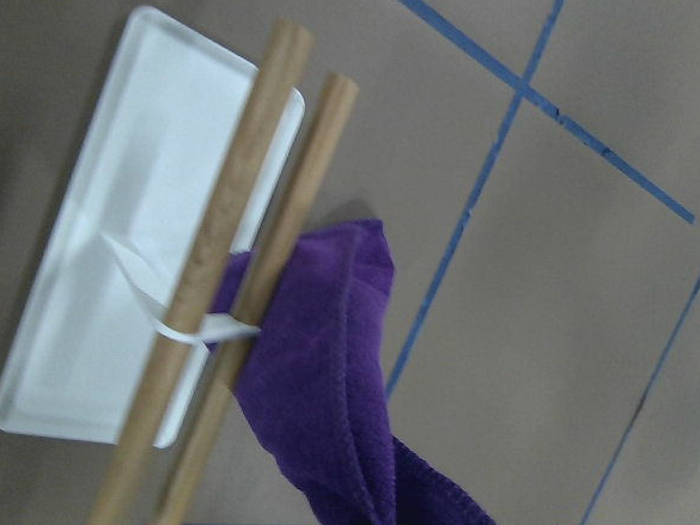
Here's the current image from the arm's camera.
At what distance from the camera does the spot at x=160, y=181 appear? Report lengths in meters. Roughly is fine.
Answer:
0.32 m
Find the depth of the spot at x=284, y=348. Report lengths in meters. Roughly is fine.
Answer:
0.21 m
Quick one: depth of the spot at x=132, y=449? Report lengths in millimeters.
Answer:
221 mm
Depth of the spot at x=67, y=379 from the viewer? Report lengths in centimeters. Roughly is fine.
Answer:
33 cm
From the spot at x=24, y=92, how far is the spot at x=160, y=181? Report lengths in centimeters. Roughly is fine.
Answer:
8 cm
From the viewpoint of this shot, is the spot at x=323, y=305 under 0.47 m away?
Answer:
Yes
